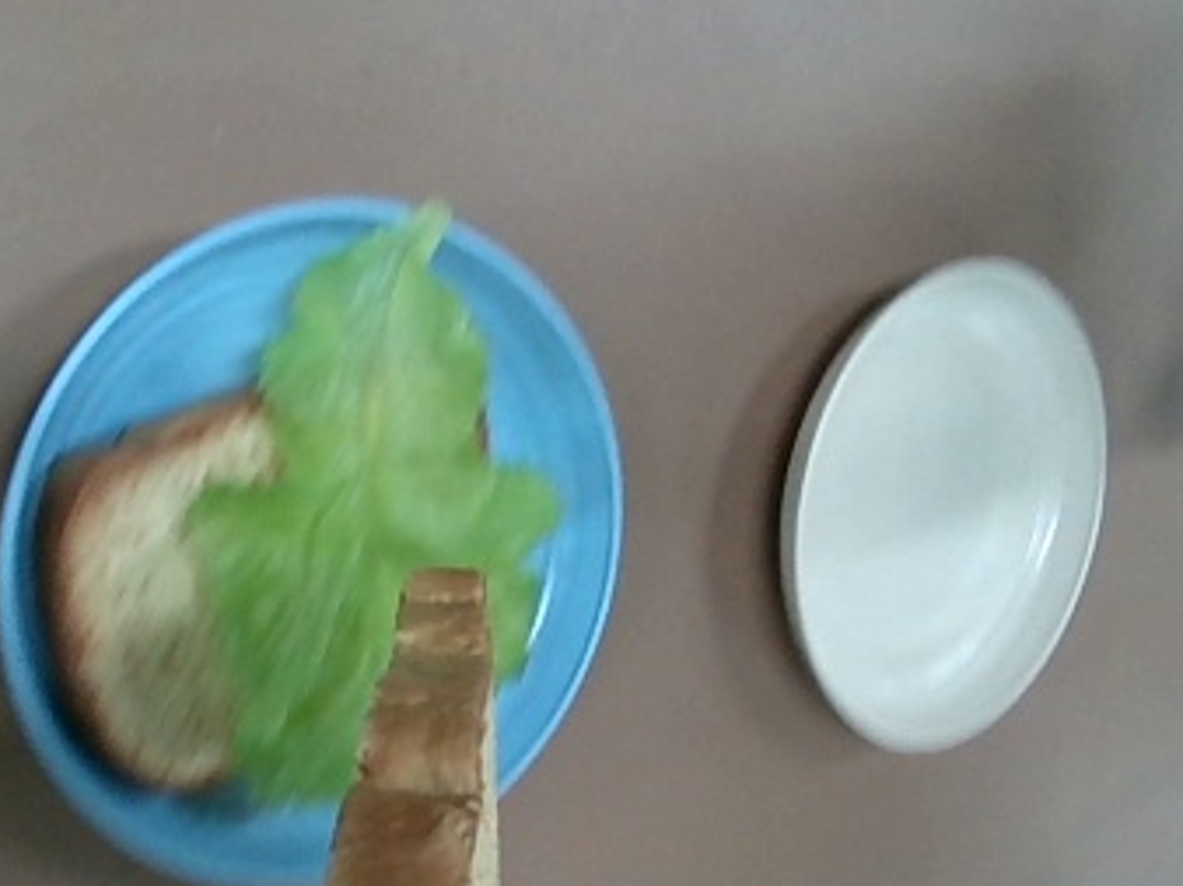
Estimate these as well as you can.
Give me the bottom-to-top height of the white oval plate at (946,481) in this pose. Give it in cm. It's 2.4 cm tall.
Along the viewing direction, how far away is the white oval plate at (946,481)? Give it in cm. That's 58.1 cm.
